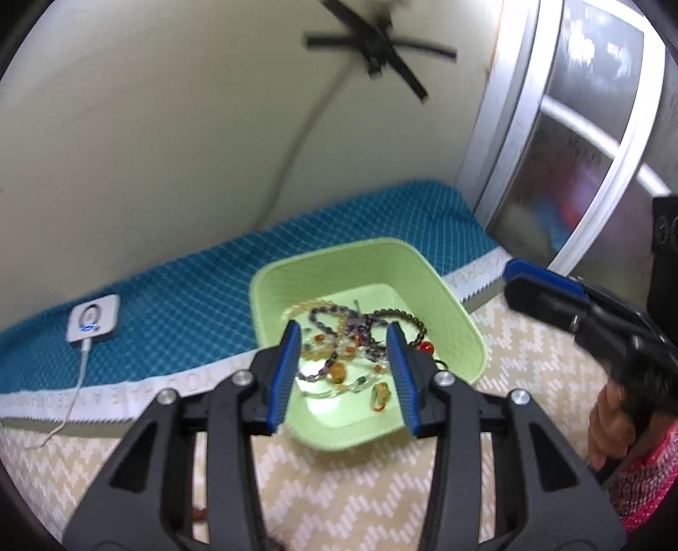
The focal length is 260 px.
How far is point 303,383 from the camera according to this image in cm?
21.9

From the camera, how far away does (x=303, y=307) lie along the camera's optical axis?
0.888ft

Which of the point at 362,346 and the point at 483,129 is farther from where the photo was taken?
the point at 483,129

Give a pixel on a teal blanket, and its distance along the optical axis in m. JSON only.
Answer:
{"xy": [182, 293], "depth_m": 0.273}

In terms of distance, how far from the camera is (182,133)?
0.196 m

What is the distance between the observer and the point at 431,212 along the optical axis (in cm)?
39.8

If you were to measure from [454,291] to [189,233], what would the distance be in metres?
0.335

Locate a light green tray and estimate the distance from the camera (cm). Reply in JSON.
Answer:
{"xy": [449, 305], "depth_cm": 23.3}

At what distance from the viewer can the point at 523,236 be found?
460mm

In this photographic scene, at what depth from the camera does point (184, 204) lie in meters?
0.250

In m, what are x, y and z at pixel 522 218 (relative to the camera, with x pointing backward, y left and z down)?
(-0.444, -0.376, -0.109)

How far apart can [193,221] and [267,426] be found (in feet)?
0.911

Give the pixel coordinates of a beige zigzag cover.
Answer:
[365,500]

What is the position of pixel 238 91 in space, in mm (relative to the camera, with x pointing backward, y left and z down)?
(-196, 100, -173)

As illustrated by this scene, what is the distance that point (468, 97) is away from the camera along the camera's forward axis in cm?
33.1

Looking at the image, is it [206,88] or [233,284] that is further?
[233,284]

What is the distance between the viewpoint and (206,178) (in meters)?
0.244

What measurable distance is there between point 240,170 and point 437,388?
0.278 m

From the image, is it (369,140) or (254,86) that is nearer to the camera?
(254,86)

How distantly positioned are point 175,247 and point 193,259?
0.098ft

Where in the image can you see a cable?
(84, 359)
